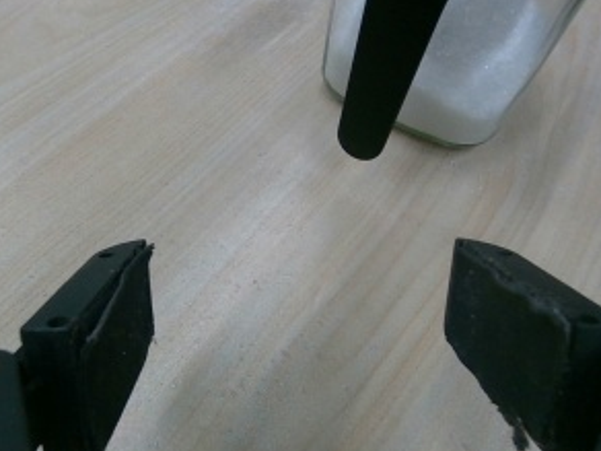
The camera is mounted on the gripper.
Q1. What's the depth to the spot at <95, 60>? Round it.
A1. about 19cm

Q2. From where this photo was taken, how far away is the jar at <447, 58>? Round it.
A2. about 16cm

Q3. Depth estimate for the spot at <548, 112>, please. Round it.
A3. about 19cm

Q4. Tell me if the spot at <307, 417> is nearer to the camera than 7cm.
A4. no

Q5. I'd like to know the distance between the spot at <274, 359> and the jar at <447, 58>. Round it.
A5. about 12cm

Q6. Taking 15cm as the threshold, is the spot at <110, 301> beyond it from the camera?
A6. no

